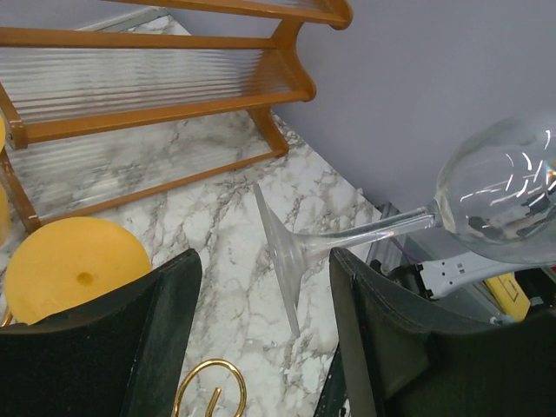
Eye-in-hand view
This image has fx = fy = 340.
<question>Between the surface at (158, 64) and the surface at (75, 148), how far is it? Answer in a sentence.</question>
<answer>The distance of the surface at (75, 148) from the surface at (158, 64) is about 269 mm.</answer>
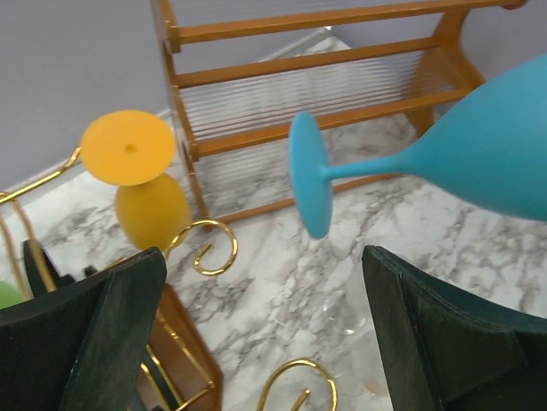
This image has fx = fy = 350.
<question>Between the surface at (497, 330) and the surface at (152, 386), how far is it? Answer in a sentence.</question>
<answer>The distance of the surface at (152, 386) from the surface at (497, 330) is about 462 mm.</answer>
